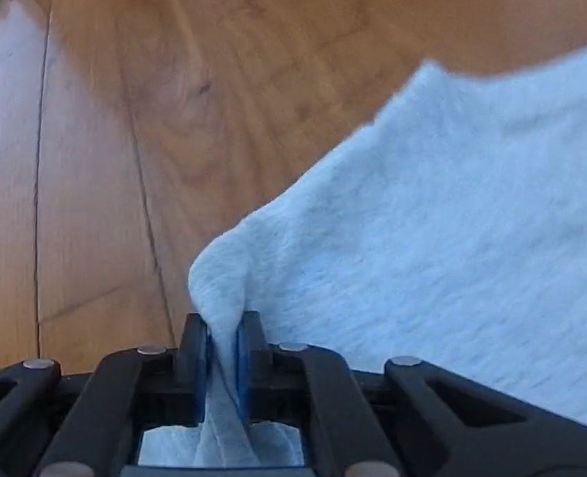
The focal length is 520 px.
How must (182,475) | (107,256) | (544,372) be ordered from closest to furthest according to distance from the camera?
(182,475) → (544,372) → (107,256)

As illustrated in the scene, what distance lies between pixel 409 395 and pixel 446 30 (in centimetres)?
18.3

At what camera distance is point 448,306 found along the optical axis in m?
0.16

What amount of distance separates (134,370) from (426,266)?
0.11 meters

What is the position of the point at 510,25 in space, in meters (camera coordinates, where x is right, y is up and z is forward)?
(0.100, 0.092, 0.205)

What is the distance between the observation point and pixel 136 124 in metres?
0.26

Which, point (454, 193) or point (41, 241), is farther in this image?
point (41, 241)

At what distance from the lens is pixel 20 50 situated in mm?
375

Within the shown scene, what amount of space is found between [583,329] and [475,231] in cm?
5.0

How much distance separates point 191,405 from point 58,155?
0.735 feet

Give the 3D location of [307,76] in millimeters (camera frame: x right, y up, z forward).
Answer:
(8, 74, 232)

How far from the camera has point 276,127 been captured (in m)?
0.22

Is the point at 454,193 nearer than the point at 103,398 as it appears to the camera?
No

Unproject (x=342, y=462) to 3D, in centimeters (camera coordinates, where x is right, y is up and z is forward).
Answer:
(0.7, -3.1, 6.8)

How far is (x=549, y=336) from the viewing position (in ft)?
0.48

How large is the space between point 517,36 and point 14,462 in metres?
0.23

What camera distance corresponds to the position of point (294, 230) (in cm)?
17.9

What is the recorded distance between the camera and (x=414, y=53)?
21.7 centimetres

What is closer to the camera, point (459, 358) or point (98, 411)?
point (98, 411)

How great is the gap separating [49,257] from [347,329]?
0.500 ft

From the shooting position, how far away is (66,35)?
35.1 centimetres

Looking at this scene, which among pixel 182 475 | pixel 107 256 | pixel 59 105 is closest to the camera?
pixel 182 475

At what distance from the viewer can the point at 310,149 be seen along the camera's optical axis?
21.1 cm
